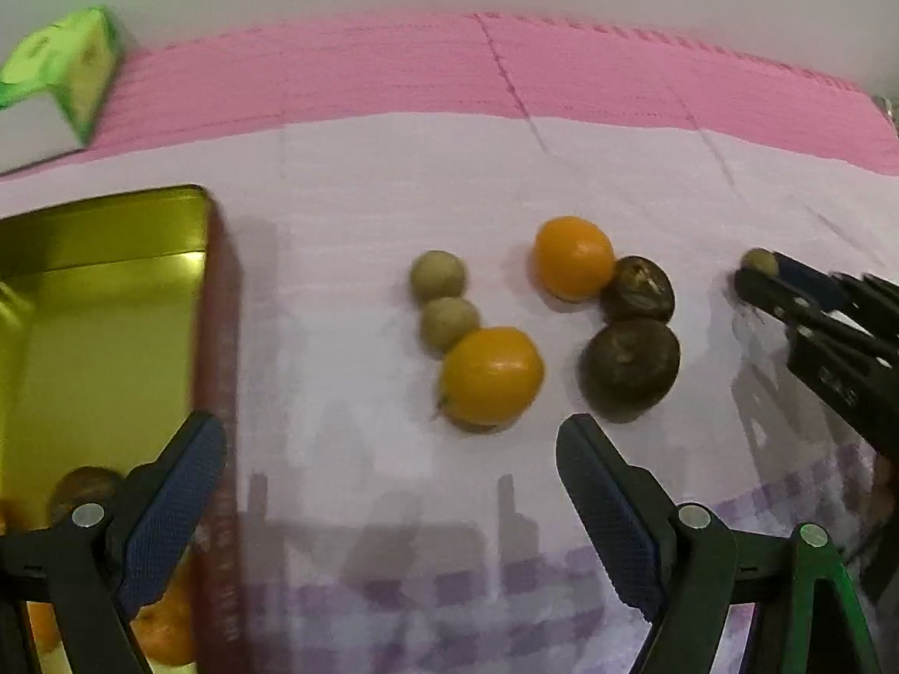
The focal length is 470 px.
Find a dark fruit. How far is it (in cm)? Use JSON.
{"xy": [637, 291], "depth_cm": 19.0}
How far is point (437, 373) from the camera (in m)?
0.192
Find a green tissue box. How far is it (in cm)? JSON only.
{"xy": [38, 111], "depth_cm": 23.8}
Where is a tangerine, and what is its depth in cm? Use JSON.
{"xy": [573, 254], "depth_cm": 19.0}
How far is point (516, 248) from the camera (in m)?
0.226
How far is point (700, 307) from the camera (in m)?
0.209
